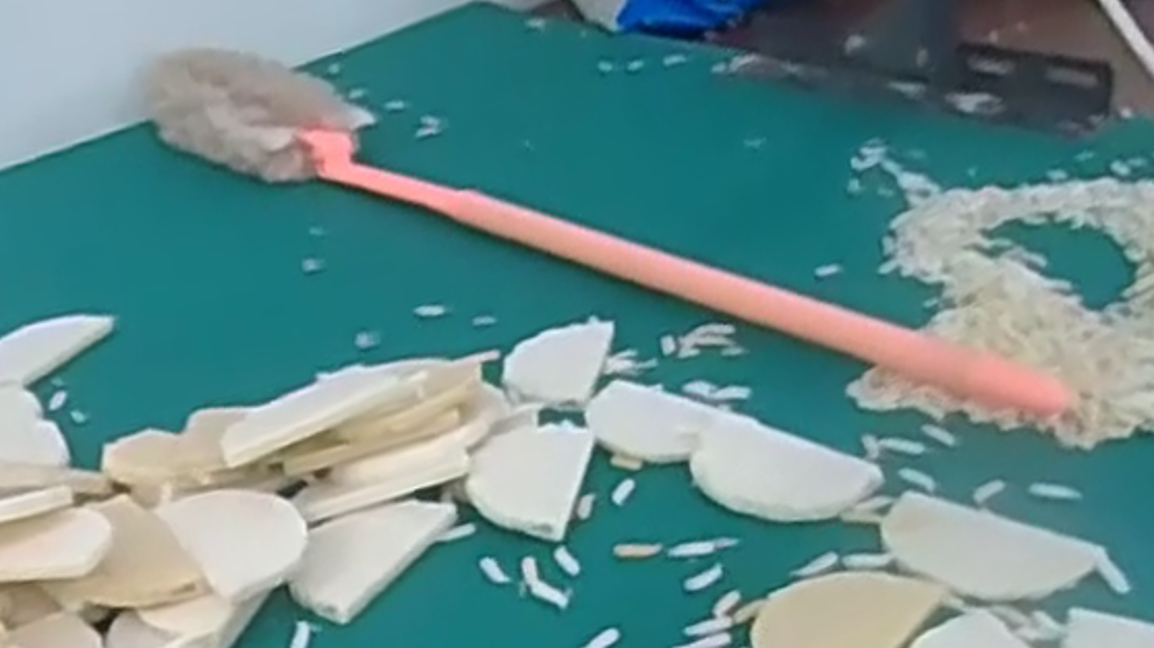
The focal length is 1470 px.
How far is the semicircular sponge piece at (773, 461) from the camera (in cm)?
54.1
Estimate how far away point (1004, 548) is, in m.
0.487
